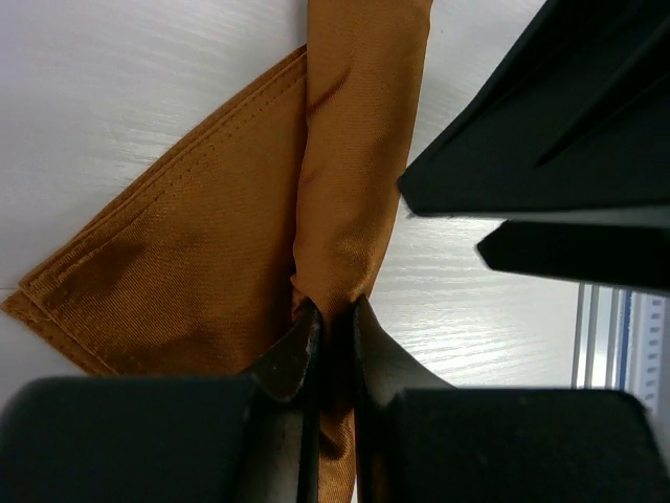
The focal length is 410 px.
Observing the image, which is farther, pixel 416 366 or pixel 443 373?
pixel 443 373

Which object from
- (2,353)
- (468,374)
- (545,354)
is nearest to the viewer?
(2,353)

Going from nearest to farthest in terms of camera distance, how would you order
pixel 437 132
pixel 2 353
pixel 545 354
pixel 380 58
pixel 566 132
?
pixel 566 132 → pixel 2 353 → pixel 380 58 → pixel 437 132 → pixel 545 354

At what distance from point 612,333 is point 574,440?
0.32m

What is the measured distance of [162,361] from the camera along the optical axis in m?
0.13

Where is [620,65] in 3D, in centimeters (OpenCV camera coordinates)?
(5.7, -3.8, 8.3)

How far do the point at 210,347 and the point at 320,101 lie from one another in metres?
0.09

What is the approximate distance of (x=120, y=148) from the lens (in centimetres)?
12.1

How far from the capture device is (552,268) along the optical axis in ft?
0.47

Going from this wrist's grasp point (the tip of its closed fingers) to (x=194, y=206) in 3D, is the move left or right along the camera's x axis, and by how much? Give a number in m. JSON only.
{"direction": "left", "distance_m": 0.045}

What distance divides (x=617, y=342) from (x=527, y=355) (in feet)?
0.36

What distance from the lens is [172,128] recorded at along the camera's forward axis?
0.422 ft

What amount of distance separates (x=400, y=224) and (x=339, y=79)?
6.9cm

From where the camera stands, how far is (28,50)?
10.8 centimetres

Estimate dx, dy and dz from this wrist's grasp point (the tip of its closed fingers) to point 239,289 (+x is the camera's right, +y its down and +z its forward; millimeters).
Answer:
(-32, -7, -13)

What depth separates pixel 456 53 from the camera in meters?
0.20

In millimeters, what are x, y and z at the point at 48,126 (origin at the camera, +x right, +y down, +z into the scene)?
(-80, -35, 111)

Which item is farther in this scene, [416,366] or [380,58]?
[380,58]

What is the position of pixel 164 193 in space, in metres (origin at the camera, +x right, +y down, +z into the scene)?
(-0.054, -0.019, 0.126)

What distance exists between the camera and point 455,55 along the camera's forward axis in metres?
0.20

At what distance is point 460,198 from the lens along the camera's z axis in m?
0.10

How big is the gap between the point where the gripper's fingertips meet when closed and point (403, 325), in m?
0.05

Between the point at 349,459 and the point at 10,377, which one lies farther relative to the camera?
the point at 349,459

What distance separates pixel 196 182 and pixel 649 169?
0.12m

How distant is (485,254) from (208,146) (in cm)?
10.8

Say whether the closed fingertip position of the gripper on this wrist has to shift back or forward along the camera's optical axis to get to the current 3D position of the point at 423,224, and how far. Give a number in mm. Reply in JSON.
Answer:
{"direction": "forward", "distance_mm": 41}

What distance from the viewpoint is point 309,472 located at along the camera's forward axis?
0.297 ft
